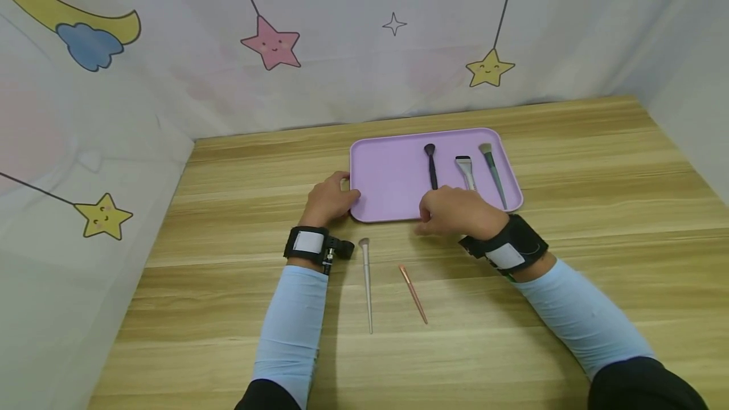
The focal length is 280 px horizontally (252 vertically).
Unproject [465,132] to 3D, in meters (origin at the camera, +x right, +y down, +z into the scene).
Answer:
(0.200, -0.166, 0.580)

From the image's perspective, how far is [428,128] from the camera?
0.598 meters

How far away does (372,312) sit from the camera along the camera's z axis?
42.7 centimetres

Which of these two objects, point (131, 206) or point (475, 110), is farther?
point (475, 110)

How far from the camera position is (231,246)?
1.675 feet

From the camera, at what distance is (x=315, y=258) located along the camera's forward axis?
0.407m

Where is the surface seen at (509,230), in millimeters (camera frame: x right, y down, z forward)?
(163, 34, 324)

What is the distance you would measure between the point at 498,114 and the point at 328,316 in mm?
564

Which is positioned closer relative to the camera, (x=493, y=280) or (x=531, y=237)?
(x=531, y=237)

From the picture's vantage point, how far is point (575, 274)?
0.315 m

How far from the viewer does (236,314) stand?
1.438 ft

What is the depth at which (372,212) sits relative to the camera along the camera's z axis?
510mm

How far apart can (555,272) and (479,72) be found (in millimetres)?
455

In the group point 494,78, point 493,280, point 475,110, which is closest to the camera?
point 493,280

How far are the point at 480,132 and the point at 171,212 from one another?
2.165ft

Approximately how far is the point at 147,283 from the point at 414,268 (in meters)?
0.467

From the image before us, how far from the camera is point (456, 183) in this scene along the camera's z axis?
1.718 feet

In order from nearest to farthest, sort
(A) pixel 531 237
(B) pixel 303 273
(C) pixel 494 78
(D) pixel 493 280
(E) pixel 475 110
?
(A) pixel 531 237, (B) pixel 303 273, (D) pixel 493 280, (C) pixel 494 78, (E) pixel 475 110

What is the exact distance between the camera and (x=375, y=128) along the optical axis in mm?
638

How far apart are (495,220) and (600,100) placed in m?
0.531

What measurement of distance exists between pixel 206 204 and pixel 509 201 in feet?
1.917

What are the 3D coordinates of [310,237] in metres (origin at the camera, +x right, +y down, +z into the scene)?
(-0.084, 0.052, 0.397)
